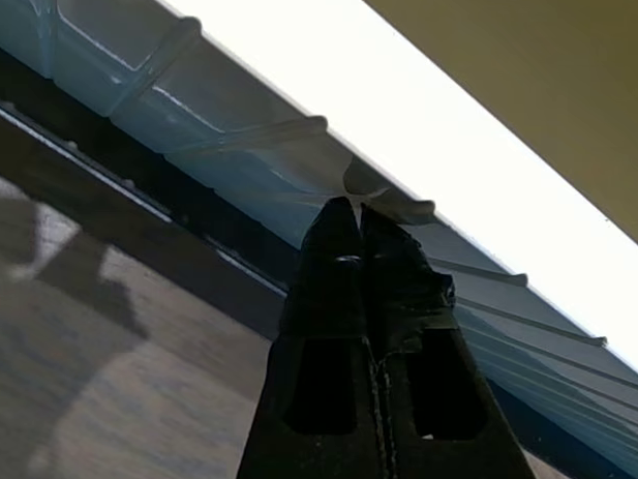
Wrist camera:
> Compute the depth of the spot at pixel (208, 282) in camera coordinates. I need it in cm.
53.0
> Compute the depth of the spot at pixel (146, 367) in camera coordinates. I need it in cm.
51.7
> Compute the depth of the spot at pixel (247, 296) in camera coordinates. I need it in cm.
54.3
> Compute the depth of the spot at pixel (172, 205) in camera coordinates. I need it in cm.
51.5
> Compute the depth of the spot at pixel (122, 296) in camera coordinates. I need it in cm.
50.6
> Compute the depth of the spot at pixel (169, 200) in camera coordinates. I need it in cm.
51.3
